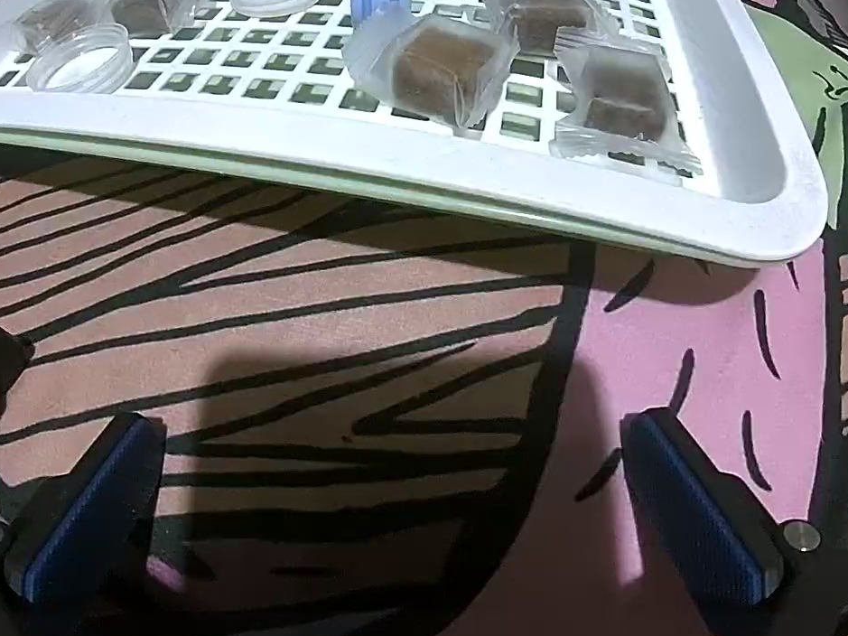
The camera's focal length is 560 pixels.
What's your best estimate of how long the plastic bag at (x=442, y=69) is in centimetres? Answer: roughly 4.7 centimeters
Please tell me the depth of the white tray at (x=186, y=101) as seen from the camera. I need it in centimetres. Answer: roughly 12.2 centimeters
